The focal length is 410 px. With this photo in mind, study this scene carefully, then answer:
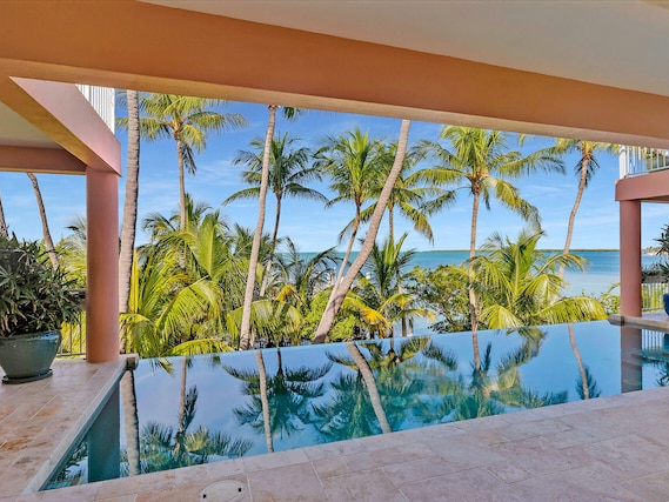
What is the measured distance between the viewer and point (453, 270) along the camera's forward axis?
12192 millimetres

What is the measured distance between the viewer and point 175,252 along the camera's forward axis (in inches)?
381

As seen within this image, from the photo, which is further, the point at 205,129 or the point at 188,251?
the point at 205,129

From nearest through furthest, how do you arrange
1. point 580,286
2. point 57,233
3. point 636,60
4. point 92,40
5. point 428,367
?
point 92,40 → point 636,60 → point 428,367 → point 57,233 → point 580,286

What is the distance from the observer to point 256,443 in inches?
154

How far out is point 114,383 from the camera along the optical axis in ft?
16.3

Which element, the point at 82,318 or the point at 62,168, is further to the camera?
the point at 82,318

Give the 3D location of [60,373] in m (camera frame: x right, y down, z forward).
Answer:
(-3.34, 1.49, 5.01)

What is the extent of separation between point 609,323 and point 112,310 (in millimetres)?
9611

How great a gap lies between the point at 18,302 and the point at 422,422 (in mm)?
4613

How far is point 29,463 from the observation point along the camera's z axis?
2.89m

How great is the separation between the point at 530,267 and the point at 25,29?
35.8 feet

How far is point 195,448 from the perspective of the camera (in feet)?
12.3

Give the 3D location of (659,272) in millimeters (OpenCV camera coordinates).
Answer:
(7334, 479, 9178)

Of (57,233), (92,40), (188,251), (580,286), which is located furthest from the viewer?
(580,286)

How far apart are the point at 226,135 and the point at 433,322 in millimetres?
17070

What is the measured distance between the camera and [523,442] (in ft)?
10.4

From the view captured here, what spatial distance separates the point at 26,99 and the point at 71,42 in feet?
3.51

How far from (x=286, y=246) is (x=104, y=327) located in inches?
338

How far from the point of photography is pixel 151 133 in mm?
13312

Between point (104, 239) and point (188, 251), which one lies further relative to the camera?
point (188, 251)

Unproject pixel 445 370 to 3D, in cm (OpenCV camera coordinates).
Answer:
(164, 178, 606)

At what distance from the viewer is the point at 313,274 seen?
13342 mm
